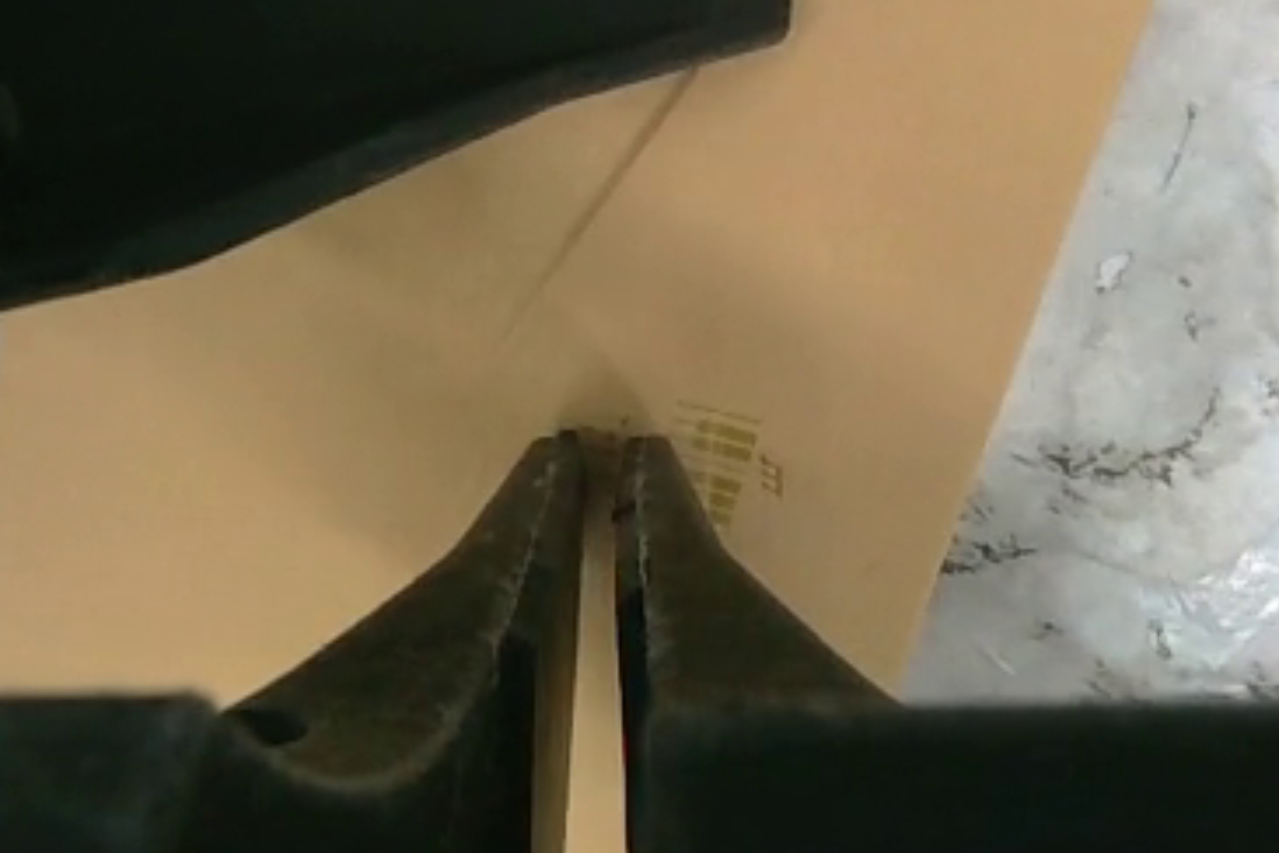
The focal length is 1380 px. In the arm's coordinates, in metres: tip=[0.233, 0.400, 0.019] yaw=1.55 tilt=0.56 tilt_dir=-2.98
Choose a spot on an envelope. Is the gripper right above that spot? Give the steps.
Envelope: at (931, 141)
Going straight down, the gripper lands at: (613, 451)
Offset right in the picture ~ 0.033 m
Offset up in the picture ~ 0.036 m
Picture right, in the arm's axes = (cos(yaw), sin(yaw)) = (cos(1.55), sin(1.55)) = (0.021, 1.000)
Picture up, in the arm's axes = (-sin(yaw), cos(yaw)) = (-1.000, 0.021)
Move = offset right * picture right + offset up * picture up = 0.033 * (0.021, 1.000) + 0.036 * (-1.000, 0.021) = (-0.035, 0.034) m
New position = tip + move = (0.233, 0.400) + (-0.035, 0.034) = (0.198, 0.434) m
Distance to move = sqrt((-0.035)**2 + 0.034**2) = 0.049 m
Lined up (within 0.02 m)? 0.049 >= 0.02, so no
